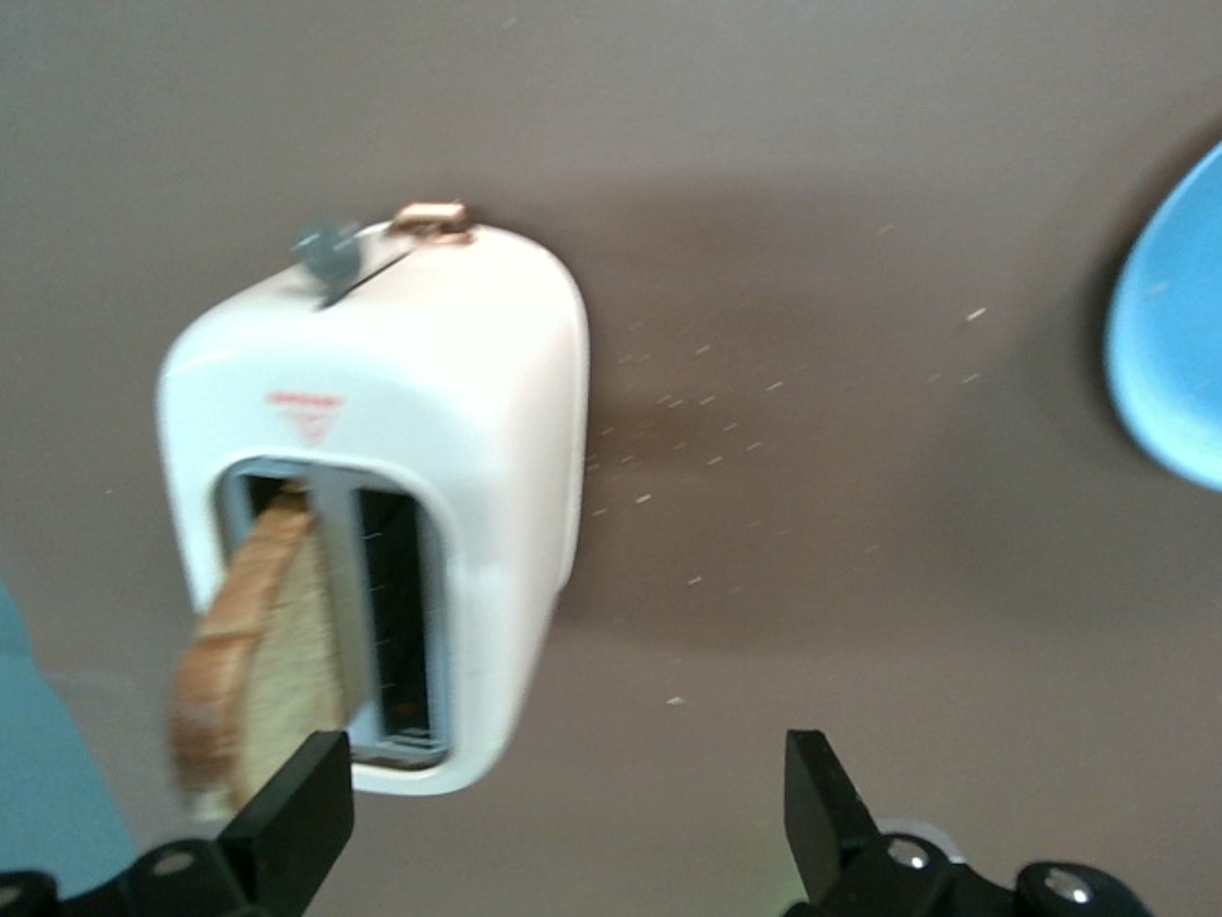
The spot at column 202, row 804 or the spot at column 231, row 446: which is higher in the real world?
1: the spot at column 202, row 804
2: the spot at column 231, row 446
1: the spot at column 202, row 804
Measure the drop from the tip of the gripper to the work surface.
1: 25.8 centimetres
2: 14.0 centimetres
1: 25.8 centimetres
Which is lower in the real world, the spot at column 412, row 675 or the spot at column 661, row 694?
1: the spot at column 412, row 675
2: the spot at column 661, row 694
2: the spot at column 661, row 694
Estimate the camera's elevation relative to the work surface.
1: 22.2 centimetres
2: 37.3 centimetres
2: 37.3 centimetres
